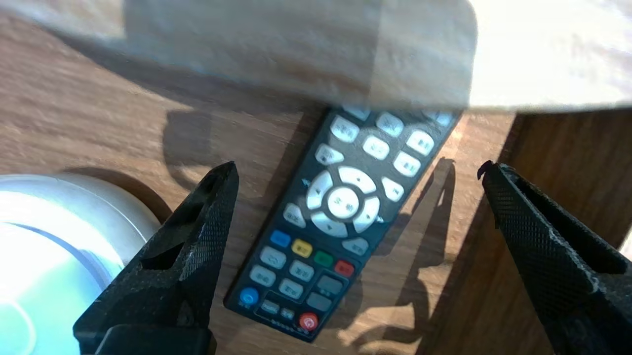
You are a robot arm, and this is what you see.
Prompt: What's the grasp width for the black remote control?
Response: Around 1.8 inches, I'd say.

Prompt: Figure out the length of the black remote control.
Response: 4.4 inches or so.

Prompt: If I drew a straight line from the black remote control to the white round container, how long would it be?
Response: 3.9 inches or so.

